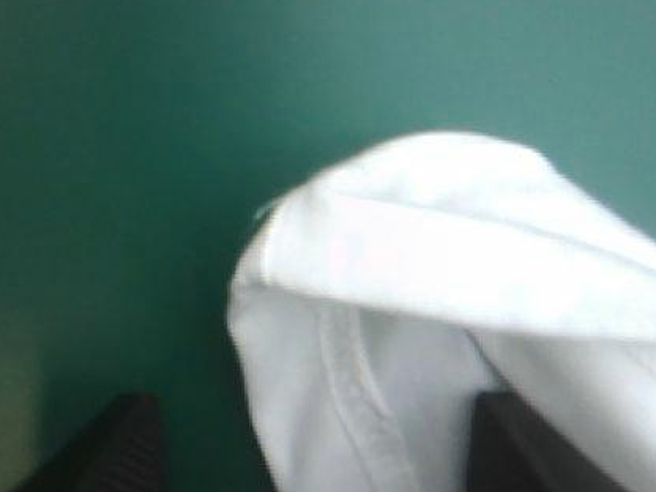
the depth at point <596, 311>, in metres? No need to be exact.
approximately 0.12 metres

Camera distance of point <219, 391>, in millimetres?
approximately 128 millimetres

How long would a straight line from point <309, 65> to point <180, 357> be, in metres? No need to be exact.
approximately 0.05 metres

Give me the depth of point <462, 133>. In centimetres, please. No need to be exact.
approximately 12 centimetres

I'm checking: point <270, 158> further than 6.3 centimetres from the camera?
yes

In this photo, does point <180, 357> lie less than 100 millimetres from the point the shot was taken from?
no

